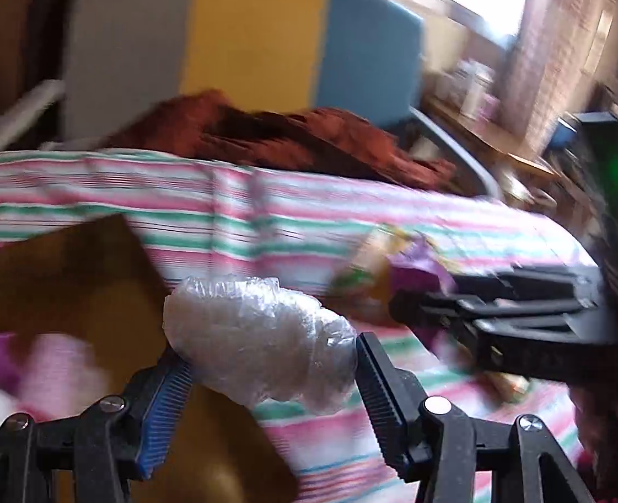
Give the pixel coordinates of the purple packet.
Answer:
(415, 273)

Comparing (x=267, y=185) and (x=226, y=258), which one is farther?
(x=267, y=185)

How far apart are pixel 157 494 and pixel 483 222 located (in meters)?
0.641

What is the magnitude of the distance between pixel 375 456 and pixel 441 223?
0.402 m

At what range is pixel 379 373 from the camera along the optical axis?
0.305 feet

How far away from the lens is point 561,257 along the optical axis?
0.609 metres

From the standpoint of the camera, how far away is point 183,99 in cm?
55.5

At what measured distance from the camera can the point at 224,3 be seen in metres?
0.728

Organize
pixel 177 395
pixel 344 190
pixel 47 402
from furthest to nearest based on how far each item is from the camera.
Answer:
pixel 344 190 → pixel 47 402 → pixel 177 395

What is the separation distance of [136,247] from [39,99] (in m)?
0.723

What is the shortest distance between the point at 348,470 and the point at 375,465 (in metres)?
0.023

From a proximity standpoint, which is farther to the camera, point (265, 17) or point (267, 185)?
point (265, 17)

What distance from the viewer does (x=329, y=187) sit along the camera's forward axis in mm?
509

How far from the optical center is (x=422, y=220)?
51.7 cm

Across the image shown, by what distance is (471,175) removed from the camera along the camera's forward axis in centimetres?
86.4

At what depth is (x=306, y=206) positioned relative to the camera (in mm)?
451

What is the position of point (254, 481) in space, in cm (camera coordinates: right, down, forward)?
(-3.3, 16.0, 19.4)

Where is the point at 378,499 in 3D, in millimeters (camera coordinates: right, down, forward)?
(57, 183, 199)

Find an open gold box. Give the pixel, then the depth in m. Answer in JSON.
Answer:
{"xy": [60, 270], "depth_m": 0.259}
